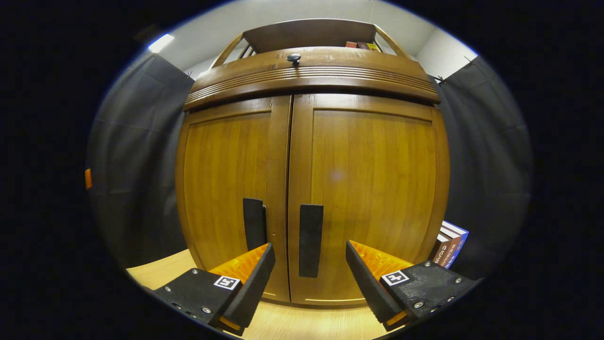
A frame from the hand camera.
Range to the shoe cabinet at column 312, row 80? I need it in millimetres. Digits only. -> 216
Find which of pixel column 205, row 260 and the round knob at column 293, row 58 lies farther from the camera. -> pixel column 205, row 260
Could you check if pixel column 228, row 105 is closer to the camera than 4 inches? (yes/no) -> no
